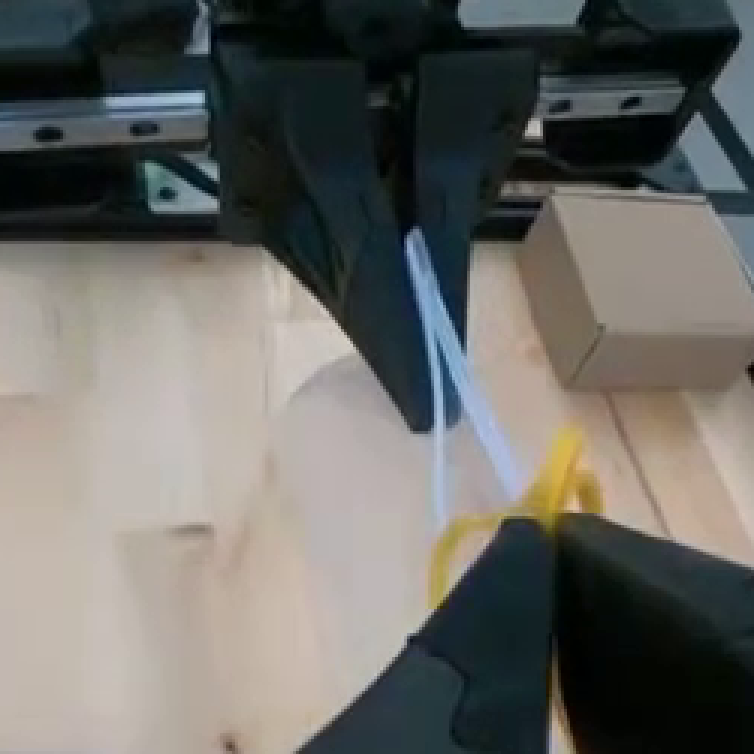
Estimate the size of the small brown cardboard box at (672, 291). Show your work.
True span: about 12.4 cm
Endpoints: (526, 291), (752, 291)
Span in the image = 752 - 526 = 226 px
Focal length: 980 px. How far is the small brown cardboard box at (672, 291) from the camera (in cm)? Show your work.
Depth = focal length * true span / span in the image = 980 * 12.4 / 226 = 53.8 cm
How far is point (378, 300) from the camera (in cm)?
20.6
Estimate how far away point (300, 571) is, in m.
0.420
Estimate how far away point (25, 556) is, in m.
0.393
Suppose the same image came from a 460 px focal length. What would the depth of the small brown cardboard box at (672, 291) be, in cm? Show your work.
Depth = focal length * true span / span in the image = 460 * 12.4 / 226 = 25.2 cm
